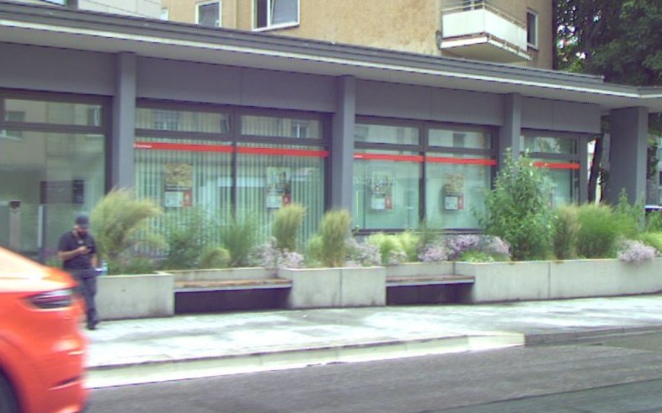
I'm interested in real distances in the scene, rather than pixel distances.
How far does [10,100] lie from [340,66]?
23.3 ft

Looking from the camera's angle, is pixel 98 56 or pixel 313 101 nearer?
pixel 98 56

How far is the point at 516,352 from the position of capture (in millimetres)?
9803

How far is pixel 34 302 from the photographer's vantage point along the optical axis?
4.88m

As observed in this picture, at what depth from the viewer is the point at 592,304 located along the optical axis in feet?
46.0

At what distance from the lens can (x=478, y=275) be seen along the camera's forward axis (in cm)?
1513

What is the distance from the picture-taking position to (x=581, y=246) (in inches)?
709

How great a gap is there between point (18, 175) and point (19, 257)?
42.8 ft

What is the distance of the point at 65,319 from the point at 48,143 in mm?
12788

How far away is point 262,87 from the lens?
1736cm

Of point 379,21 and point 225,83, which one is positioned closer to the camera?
point 225,83

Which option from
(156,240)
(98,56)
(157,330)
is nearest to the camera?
(157,330)

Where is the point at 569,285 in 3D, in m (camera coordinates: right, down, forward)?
(4.59, 1.46, 16.51)

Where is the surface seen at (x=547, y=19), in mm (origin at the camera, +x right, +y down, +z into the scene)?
(8274, -6932, 32508)

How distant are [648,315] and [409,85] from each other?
8389 mm

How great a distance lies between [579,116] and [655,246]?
19.1 feet

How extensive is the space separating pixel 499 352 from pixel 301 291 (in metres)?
4.07

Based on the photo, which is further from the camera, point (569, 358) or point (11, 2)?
point (11, 2)

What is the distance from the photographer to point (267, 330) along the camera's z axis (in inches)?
390

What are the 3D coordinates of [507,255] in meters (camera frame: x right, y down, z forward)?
(3.23, 0.86, 15.64)

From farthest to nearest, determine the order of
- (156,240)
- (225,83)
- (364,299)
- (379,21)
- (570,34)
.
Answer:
(570,34)
(379,21)
(225,83)
(364,299)
(156,240)

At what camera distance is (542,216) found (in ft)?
55.1

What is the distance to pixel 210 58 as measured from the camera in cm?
1666
